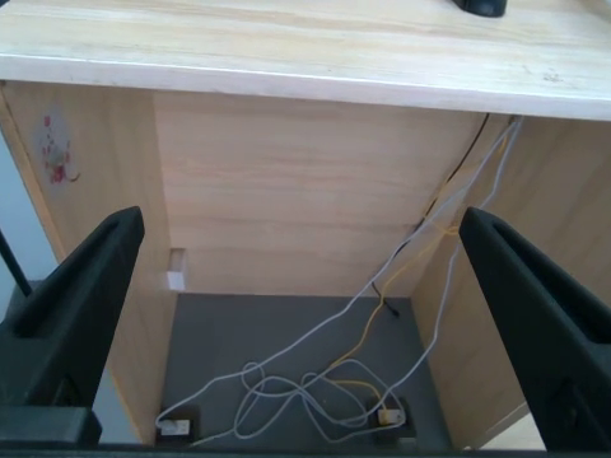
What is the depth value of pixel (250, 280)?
Roughly 123.1 centimeters from the viewpoint.

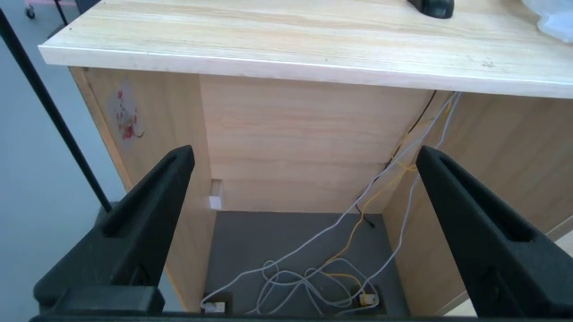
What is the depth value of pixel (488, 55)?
Roughly 33.5 centimeters from the viewpoint.

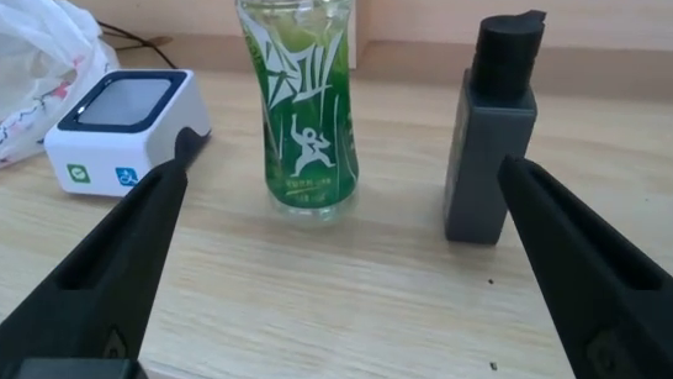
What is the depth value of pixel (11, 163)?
Roughly 38.1 centimeters from the viewpoint.

